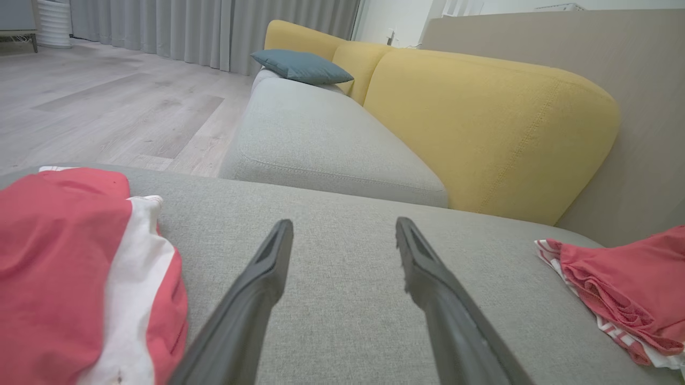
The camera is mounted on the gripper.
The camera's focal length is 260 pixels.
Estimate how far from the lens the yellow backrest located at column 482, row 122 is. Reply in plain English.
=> From the lens, the yellow backrest located at column 482, row 122 is about 66.8 centimeters away.
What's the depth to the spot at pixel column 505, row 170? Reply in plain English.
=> The range from the camera to the spot at pixel column 505, row 170 is 61.3 centimeters.
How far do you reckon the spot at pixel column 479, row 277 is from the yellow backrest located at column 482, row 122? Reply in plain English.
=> A straight line from the spot at pixel column 479, row 277 to the yellow backrest located at column 482, row 122 would be 51.5 centimeters long.
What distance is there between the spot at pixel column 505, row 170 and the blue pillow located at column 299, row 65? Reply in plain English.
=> Straight-line distance, the spot at pixel column 505, row 170 to the blue pillow located at column 299, row 65: 130.5 centimeters.
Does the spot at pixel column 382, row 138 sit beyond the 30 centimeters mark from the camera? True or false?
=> true
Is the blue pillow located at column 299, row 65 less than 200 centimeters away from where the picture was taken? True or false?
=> true
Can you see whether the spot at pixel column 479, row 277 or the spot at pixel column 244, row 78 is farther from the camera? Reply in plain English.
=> Between the spot at pixel column 479, row 277 and the spot at pixel column 244, row 78, the more distant from the lens is the spot at pixel column 244, row 78.
